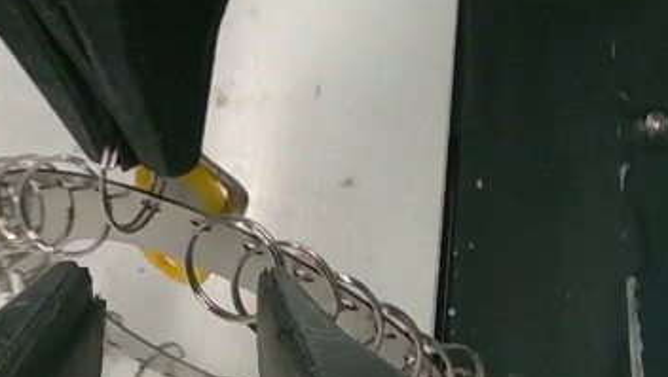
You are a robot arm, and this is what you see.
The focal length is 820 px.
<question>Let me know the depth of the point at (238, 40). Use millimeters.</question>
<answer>About 382 millimeters.</answer>
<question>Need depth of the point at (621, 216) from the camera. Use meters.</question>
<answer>0.331 meters.</answer>
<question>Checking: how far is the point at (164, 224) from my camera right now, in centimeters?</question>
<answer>It's roughly 16.0 centimeters from the lens.</answer>
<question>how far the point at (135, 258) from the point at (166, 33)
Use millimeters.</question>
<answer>They're about 202 millimeters apart.</answer>
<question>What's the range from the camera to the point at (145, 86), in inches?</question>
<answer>Its depth is about 5.1 inches.</answer>
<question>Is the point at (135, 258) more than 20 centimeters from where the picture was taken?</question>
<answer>yes</answer>
